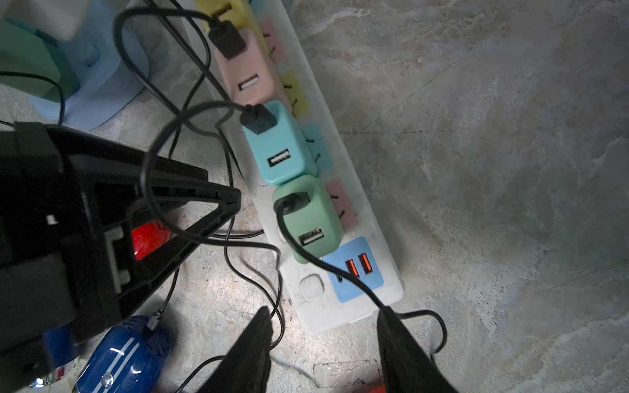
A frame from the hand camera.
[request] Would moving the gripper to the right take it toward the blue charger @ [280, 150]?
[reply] Nope.
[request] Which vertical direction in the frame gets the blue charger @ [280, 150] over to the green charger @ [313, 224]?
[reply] Down.
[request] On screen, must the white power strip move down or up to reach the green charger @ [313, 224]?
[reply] Up.
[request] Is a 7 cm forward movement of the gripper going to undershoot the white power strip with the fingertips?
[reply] Nope.
